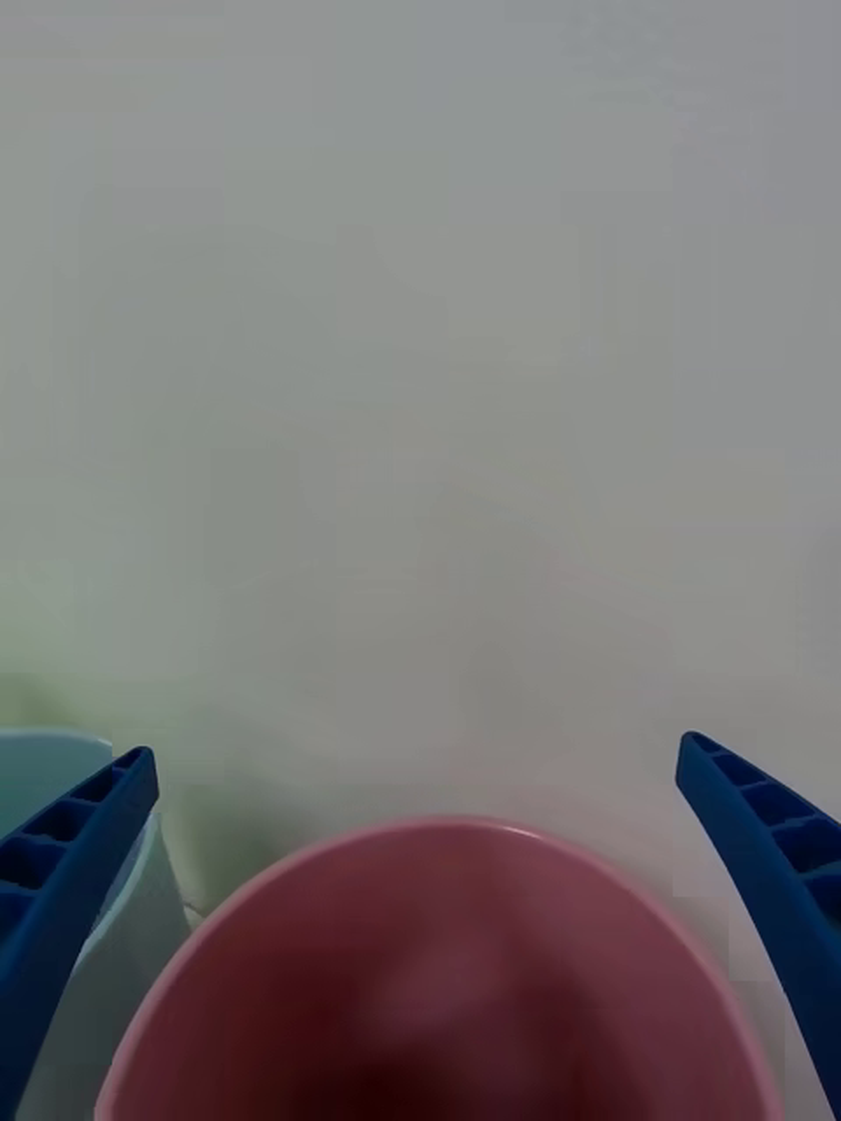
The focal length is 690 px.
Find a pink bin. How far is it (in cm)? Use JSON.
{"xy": [430, 971], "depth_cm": 26.3}
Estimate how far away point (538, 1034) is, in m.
0.258
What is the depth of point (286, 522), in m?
0.253
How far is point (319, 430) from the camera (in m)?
0.230
